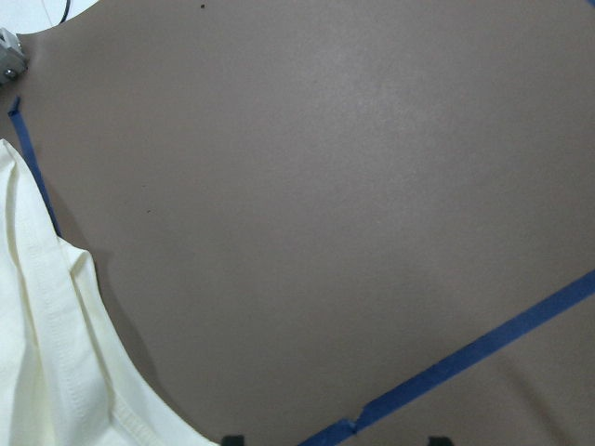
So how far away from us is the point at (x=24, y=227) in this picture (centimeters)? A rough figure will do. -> I'd estimate 32 cm.
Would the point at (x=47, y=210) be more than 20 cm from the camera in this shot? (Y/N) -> Y
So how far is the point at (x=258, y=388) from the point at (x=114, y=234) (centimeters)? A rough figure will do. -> Roughly 15 cm in a straight line.
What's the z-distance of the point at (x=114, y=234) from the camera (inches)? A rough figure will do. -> Depth: 12 in.
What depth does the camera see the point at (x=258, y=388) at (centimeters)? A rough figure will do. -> That's 26 cm.
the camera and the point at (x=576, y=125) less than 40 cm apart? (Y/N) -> Y
